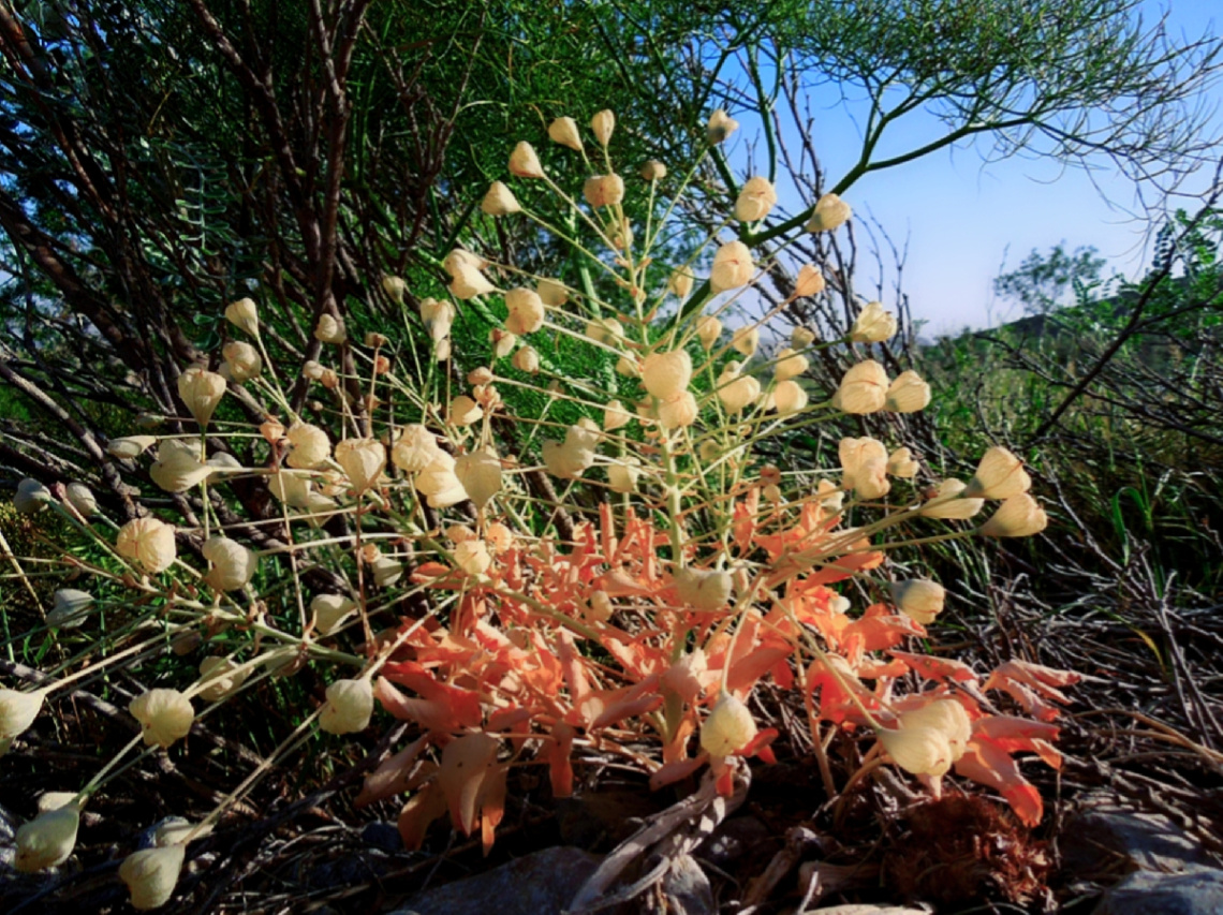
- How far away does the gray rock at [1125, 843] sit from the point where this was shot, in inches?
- around 27.2 inches
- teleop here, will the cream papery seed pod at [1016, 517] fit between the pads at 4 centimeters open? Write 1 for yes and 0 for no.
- 1
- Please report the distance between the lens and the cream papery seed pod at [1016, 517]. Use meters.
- around 0.678 meters
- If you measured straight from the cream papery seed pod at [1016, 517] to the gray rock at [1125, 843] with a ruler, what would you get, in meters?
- around 0.206 meters
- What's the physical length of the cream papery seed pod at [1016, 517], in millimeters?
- around 38 millimeters
